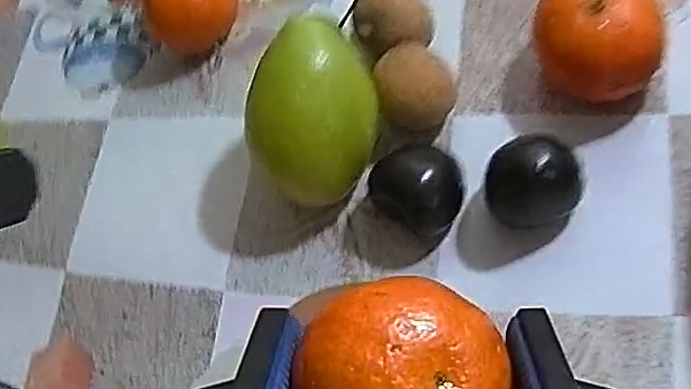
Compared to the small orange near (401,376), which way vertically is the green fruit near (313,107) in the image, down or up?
up
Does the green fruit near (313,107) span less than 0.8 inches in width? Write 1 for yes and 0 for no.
0
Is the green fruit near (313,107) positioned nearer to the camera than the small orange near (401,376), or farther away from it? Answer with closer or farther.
farther
